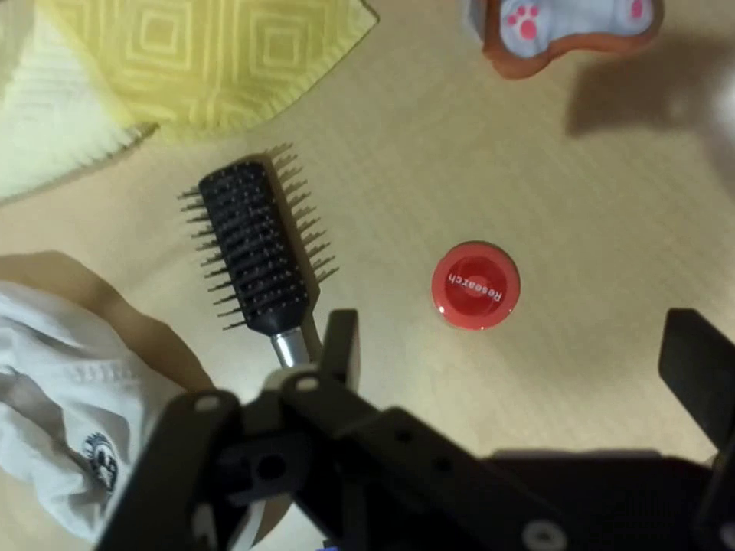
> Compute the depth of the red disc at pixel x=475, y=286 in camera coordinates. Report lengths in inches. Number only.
13.9
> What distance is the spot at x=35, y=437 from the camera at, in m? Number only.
0.388
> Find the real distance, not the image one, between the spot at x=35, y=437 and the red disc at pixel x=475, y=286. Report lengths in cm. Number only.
30.5
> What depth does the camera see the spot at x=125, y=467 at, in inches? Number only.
13.4
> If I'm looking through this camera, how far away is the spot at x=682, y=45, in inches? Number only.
12.9
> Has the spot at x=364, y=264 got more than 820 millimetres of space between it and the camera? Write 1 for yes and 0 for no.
0
